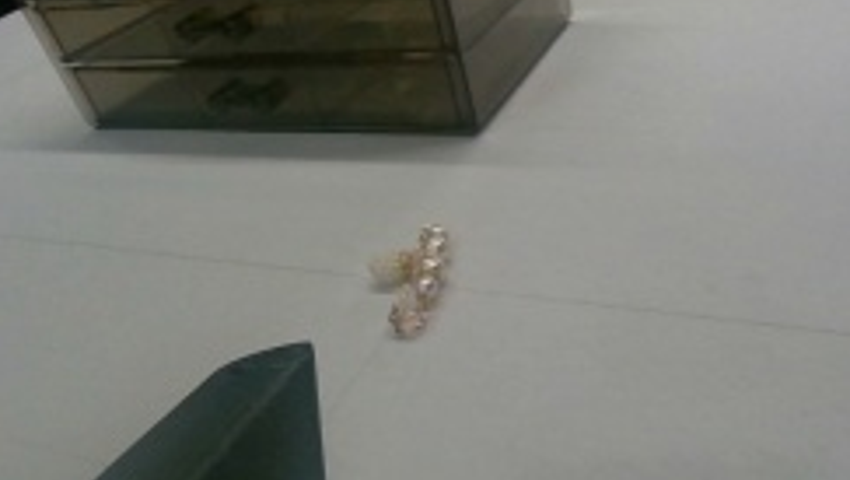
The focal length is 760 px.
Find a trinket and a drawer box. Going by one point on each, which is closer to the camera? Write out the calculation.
Trinket: pixel (418, 278), depth ≈ 25.0 cm
Drawer box: pixel (281, 19), depth ≈ 32.0 cm
Depths: 25.0 < 32.0
Answer: trinket
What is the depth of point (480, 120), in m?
0.325
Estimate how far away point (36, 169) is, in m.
0.379
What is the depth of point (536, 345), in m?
0.221
